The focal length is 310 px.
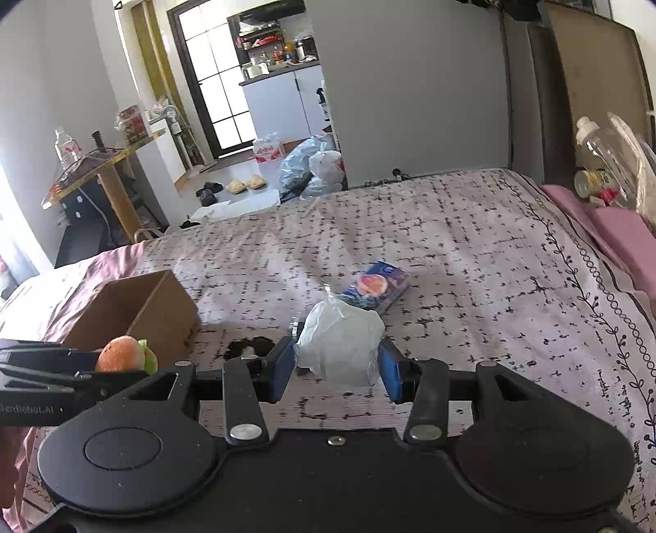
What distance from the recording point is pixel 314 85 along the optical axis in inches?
87.29

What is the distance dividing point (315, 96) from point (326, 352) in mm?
2627

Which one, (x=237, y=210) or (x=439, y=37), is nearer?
(x=439, y=37)

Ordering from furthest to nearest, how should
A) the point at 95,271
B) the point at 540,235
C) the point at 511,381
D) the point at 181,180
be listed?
the point at 181,180 → the point at 95,271 → the point at 540,235 → the point at 511,381

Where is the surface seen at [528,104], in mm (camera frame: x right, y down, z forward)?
(880, -768, 1054)

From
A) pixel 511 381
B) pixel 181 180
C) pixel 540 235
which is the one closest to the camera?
pixel 511 381

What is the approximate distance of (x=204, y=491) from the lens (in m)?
0.038

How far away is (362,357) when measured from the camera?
0.422 feet

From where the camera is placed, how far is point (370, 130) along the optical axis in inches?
54.65

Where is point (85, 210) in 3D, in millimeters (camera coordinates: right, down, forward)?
(-1234, -295, 1105)

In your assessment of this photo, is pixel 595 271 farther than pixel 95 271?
No

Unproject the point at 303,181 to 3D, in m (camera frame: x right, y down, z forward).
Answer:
(-0.192, -0.511, 1.693)

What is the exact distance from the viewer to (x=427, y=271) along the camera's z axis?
1.299 feet

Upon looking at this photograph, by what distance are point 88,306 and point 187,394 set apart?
1.374ft

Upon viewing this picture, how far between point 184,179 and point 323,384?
297.4 cm

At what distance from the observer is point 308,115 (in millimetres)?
2392

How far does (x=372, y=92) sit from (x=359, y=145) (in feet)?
0.929

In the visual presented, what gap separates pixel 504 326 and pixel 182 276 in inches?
20.93

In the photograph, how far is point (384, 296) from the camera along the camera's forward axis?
1.165 feet

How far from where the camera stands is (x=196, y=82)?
98.69 inches

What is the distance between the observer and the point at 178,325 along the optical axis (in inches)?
13.65

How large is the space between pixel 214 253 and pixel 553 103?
0.780 m

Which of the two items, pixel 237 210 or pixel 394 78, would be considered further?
pixel 237 210
